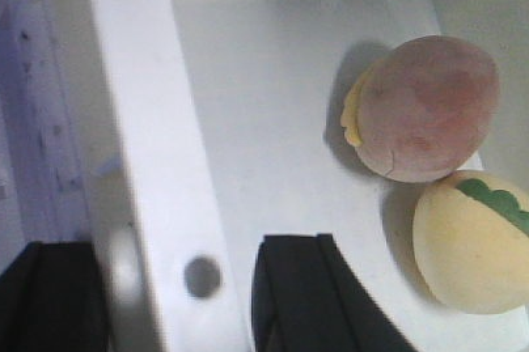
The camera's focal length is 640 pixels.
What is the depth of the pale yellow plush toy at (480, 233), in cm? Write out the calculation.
Actual size ~ 7.4 cm
Opposite edges: (451, 175), (516, 305)
Size in pixels = sqrt((516 - 451)**2 + (305 - 175)**2) = 145 px
Distance from the camera = focal length * actual size / size in pixels = 640 * 7.4 / 145 = 32.7 cm
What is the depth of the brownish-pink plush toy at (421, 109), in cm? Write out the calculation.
Actual size ~ 8.9 cm
Opposite edges: (366, 164), (481, 50)
Size in pixels = sqrt((481 - 366)**2 + (164 - 50)**2) = 162 px
Distance from the camera = focal length * actual size / size in pixels = 640 * 8.9 / 162 = 35.2 cm
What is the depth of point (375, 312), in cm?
8.7
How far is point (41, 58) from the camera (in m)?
0.13
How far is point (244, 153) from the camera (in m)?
0.36
